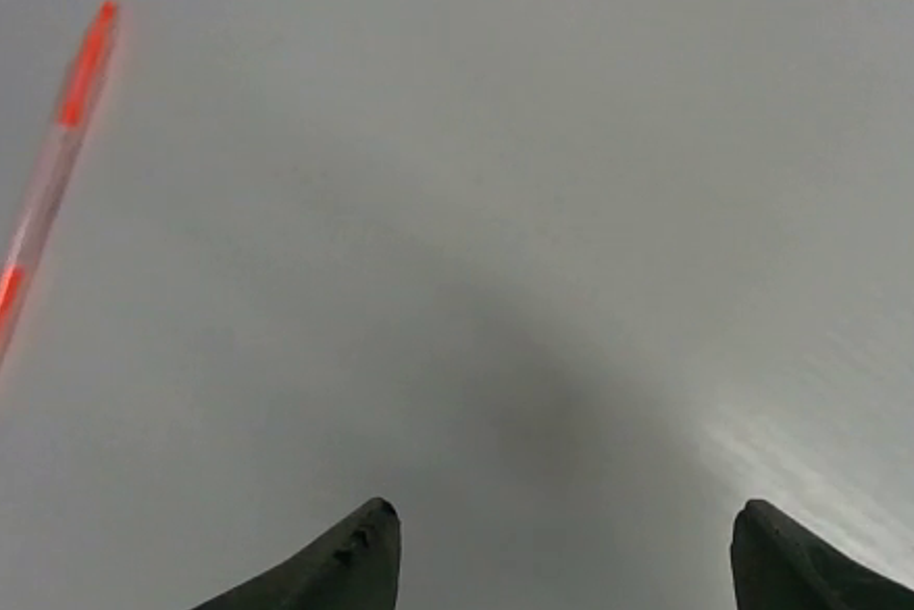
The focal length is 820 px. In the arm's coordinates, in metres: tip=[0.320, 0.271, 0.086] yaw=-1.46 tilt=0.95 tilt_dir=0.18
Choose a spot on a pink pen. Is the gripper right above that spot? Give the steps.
Pink pen: pixel (82, 82)
Going straight down, the gripper lands at: (599, 504)
Gap right in the picture ~ -0.171 m
Gap up in the picture ~ 0.139 m
Picture right, in the arm's axes = (cos(yaw), sin(yaw)) = (cos(-1.46), sin(-1.46)) = (0.111, -0.994)
Picture up, in the arm's axes = (-sin(yaw), cos(yaw)) = (0.994, 0.111)
Move = gap right * picture right + gap up * picture up = -0.171 * (0.111, -0.994) + 0.139 * (0.994, 0.111) = (0.119, 0.185) m
Target = tip + move = (0.320, 0.271) + (0.119, 0.185) = (0.439, 0.456) m
Length of the move = sqrt(0.119**2 + 0.185**2) = 0.220 m
Lined up (within 0.02 m)? 0.220 >= 0.02, so no
